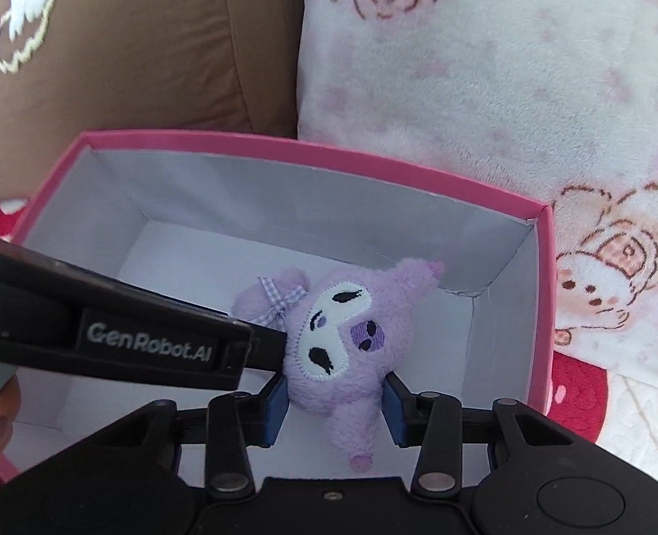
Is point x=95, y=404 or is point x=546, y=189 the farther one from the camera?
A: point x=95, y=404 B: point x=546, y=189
A
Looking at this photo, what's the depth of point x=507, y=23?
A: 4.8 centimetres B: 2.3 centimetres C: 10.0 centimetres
C
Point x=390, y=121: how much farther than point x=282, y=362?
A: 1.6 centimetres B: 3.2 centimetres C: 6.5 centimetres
B
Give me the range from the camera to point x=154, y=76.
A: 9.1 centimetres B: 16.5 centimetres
B
